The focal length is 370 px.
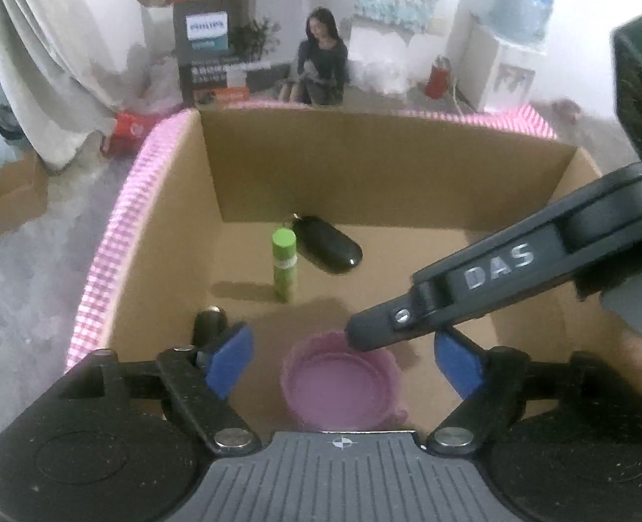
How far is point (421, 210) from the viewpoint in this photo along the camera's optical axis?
0.997 ft

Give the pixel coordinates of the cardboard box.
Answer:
[383,174]

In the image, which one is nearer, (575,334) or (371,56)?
(575,334)

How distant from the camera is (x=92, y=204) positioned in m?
0.909

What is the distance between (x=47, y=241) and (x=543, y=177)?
109.0cm

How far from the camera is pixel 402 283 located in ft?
0.930

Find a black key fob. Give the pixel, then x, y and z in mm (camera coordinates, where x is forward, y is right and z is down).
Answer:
(327,244), at (286, 5, -12)

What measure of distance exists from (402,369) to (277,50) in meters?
0.808

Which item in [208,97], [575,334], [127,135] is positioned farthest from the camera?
[127,135]

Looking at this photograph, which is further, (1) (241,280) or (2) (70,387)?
(1) (241,280)

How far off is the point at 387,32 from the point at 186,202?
1.452 metres

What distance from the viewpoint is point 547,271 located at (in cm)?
8.4

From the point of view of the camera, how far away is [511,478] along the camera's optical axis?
46mm

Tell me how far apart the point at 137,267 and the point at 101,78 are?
1052 mm

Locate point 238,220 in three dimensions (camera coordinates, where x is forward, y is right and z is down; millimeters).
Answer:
(308, -70, -34)

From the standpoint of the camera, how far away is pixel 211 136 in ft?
0.800

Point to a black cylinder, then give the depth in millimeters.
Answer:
[207, 324], 230 millimeters

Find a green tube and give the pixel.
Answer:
[284,266]

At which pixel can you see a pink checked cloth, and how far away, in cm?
(110, 253), 28.1 cm

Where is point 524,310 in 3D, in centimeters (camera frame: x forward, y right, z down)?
(27.1, 16.5, 4.2)

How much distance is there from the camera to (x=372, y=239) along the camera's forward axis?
12.13 inches

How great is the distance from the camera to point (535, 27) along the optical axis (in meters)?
1.058

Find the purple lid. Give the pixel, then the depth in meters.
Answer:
(343, 385), 0.216 meters
